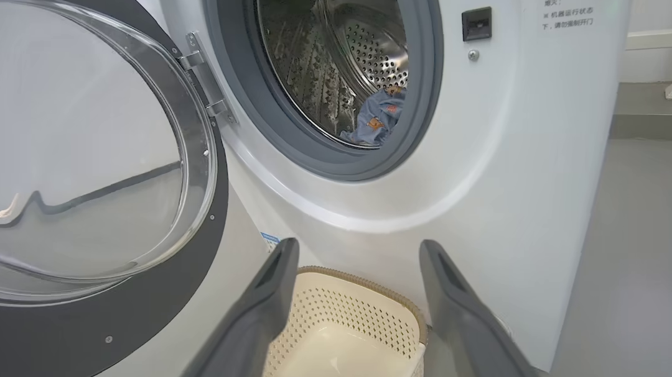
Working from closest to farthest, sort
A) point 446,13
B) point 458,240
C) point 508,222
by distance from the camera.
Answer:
point 446,13, point 508,222, point 458,240

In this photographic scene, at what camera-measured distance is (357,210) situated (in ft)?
1.433

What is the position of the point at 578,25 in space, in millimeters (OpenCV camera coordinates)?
(147, -99, 174)

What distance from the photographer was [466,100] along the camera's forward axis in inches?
10.15

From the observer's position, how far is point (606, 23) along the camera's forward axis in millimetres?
166

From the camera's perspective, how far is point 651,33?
2.177 ft

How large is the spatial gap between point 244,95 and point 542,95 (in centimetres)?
37.7

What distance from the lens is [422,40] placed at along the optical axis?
0.252 meters

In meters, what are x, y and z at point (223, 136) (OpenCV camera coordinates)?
(-0.190, -0.087, 0.521)

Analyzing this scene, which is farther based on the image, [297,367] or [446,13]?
[297,367]

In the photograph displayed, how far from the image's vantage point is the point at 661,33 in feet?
2.125

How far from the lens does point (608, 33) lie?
168mm

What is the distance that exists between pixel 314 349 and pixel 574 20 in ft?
1.845

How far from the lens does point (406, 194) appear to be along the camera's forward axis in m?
0.362

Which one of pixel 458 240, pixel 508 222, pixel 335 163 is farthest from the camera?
pixel 335 163

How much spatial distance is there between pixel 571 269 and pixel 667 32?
802mm

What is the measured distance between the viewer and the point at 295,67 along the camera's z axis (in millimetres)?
542

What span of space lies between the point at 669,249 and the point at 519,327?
1.247ft

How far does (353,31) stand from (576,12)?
487mm

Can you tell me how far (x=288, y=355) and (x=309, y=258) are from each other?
17.4 centimetres

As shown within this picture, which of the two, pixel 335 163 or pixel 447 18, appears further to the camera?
pixel 335 163

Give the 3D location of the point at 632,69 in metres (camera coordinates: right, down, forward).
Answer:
(0.788, -0.318, 0.751)

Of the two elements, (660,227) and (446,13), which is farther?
(660,227)
